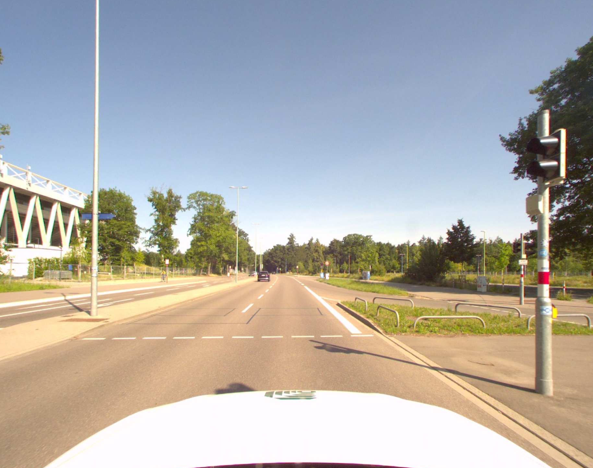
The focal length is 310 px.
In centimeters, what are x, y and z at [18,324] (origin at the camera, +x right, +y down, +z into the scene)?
(-786, 251, 836)

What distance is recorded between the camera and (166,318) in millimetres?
10124

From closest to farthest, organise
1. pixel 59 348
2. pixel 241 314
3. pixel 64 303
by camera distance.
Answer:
pixel 59 348, pixel 241 314, pixel 64 303

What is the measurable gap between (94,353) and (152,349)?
1.09m

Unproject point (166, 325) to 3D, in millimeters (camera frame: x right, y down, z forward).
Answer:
(-3788, 2629, 8733)

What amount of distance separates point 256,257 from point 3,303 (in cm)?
5641

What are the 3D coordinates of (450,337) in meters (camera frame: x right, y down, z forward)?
(3.53, 2.36, 7.12)

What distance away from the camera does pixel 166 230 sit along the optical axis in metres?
77.1

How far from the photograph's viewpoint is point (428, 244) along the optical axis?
111 ft

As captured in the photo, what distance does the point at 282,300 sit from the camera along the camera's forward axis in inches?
636

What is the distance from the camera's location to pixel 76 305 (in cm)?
1489

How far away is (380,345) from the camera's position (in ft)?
20.8

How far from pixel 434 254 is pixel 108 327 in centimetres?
3070

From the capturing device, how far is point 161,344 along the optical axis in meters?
6.44

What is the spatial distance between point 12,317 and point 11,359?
7.50 meters

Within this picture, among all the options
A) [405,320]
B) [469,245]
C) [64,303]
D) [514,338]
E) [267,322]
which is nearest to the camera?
[514,338]

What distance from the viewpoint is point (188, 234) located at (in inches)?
3076

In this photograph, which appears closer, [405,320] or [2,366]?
[2,366]

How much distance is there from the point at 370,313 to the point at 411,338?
3.28 m

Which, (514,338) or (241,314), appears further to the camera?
(241,314)

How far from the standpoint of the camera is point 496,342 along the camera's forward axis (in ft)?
21.7

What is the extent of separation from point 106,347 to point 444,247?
3207cm

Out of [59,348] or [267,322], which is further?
[267,322]
